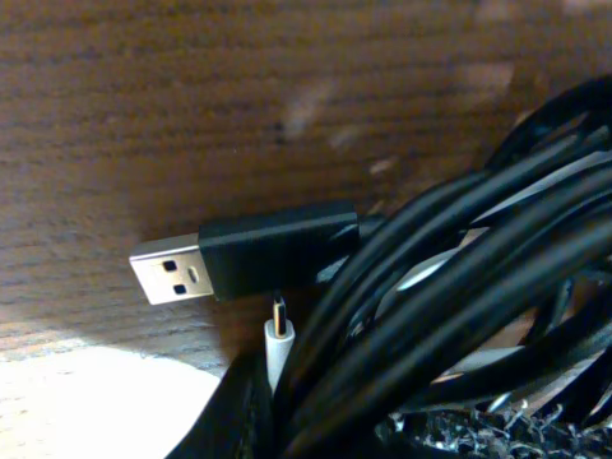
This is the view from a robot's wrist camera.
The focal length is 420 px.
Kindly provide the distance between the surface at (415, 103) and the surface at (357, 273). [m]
0.032 m
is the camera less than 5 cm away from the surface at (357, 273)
No
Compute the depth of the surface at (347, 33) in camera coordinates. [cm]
6.6 cm
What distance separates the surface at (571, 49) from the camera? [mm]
79 mm
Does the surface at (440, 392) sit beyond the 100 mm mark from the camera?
No
